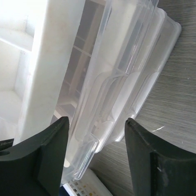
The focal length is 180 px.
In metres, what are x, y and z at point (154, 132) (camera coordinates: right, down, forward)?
(0.098, 0.060, 0.303)

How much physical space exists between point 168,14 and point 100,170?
13.07 inches

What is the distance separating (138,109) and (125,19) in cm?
18.5

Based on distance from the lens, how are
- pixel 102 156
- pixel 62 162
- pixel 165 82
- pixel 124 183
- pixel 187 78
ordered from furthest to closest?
pixel 102 156
pixel 124 183
pixel 165 82
pixel 187 78
pixel 62 162

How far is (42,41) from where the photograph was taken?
11.2cm

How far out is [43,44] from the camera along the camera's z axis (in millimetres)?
114

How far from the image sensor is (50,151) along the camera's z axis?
87mm

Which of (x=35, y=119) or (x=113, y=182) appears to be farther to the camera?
(x=113, y=182)

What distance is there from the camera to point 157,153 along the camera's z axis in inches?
2.93

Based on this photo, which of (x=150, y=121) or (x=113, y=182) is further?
(x=113, y=182)

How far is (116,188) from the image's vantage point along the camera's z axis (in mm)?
367

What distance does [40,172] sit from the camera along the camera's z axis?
0.073 m

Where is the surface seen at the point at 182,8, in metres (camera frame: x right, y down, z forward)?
(0.124, -0.131, 0.257)

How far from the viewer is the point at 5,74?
170 millimetres

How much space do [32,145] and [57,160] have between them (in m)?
0.022

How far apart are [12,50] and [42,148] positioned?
11.9 cm

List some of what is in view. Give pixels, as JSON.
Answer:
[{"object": "clear drawer fronts", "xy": [120, 69]}]

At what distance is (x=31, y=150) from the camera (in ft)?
0.256
